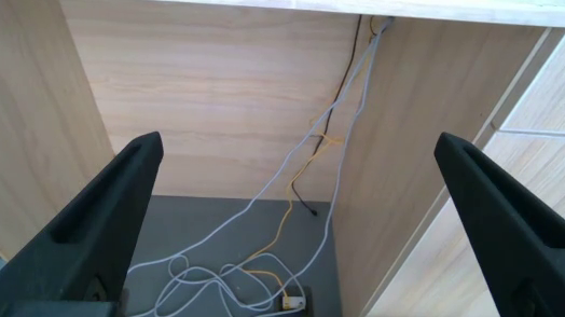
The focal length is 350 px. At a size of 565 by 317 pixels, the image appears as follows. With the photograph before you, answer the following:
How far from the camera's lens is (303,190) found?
128.0 cm

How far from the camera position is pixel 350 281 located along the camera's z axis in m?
1.017

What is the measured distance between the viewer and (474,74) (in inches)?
19.06

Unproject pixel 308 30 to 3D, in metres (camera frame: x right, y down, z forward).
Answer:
(0.064, -0.304, 0.864)

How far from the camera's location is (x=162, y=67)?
937mm

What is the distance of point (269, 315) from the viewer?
42.26 inches

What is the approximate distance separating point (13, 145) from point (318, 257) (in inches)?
34.78

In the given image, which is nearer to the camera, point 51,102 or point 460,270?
point 460,270

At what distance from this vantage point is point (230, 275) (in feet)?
3.738

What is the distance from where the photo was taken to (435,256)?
646mm

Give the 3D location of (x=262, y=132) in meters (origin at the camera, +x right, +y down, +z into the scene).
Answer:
(-0.058, -0.079, 1.095)

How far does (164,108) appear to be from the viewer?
1.033 meters

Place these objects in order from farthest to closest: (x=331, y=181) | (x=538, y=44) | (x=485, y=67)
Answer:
(x=331, y=181), (x=485, y=67), (x=538, y=44)

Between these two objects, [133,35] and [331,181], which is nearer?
[133,35]

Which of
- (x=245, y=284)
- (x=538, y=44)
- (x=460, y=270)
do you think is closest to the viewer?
(x=538, y=44)

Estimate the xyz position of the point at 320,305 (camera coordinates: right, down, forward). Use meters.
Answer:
(0.118, 0.445, 1.103)

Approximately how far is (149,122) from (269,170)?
1.337 ft

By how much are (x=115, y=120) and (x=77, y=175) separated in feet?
0.682

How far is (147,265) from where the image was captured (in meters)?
1.142

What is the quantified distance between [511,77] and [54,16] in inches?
35.22

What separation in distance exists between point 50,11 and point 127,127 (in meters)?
0.379

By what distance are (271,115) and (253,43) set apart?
229 mm

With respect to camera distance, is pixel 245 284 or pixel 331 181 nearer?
pixel 245 284
